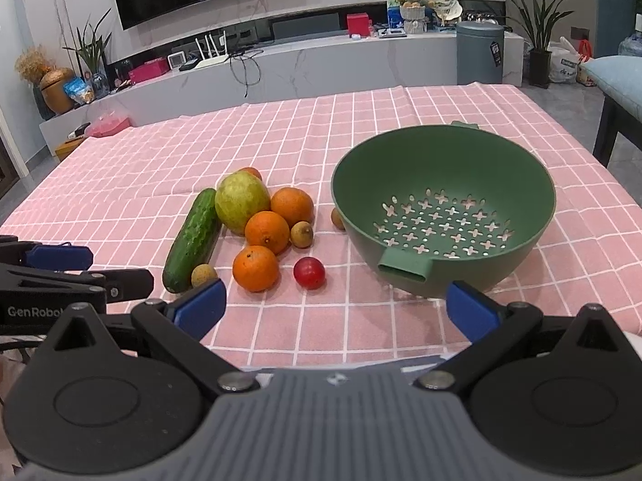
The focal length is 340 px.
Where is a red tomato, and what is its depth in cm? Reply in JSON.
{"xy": [309, 271], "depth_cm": 26.8}
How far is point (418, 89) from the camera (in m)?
0.663
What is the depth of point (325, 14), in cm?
176.6
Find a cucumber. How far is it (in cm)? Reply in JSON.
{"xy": [192, 241], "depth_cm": 31.3}
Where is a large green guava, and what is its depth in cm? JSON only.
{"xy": [242, 202], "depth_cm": 31.9}
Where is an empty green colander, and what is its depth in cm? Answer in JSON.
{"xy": [443, 213], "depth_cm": 31.8}
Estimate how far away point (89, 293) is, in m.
0.119
